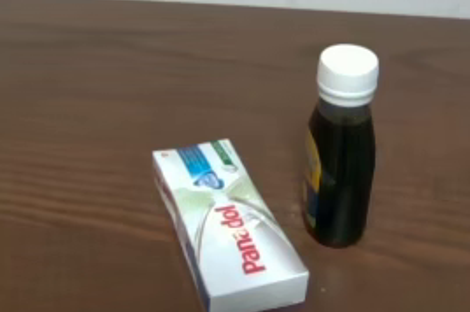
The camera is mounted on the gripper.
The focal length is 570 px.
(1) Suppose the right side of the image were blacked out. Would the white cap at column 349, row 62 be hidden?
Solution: Yes.
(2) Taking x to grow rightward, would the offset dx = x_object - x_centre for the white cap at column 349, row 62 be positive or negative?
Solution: Positive.
